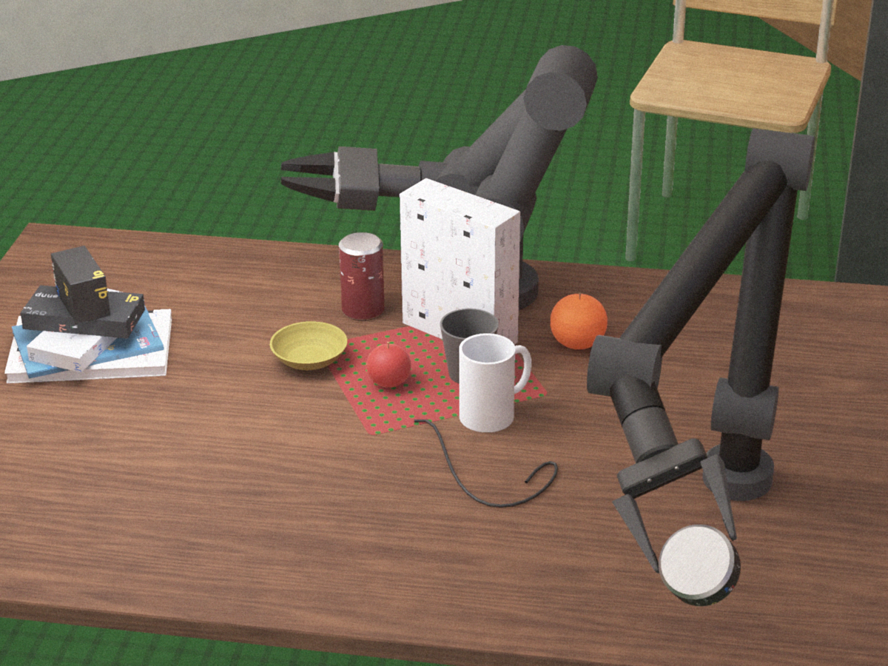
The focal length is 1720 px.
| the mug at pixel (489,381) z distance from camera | 2.33 meters |
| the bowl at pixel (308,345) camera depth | 2.56 meters |
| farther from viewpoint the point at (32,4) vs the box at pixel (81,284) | the point at (32,4) |
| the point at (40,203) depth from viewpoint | 4.79 meters |
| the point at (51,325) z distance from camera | 2.50 meters |
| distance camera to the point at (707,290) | 2.06 meters |
